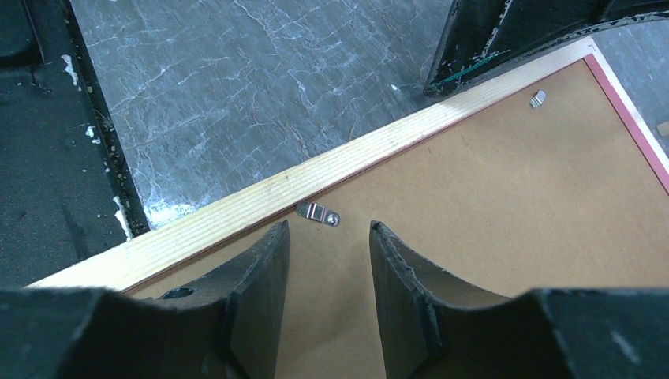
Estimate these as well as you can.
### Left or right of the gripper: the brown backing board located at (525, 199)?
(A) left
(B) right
B

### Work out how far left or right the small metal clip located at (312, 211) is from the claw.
left 8 mm

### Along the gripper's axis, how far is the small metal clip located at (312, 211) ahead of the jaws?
14 mm

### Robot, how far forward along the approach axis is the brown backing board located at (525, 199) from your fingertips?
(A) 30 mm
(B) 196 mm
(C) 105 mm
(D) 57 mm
D

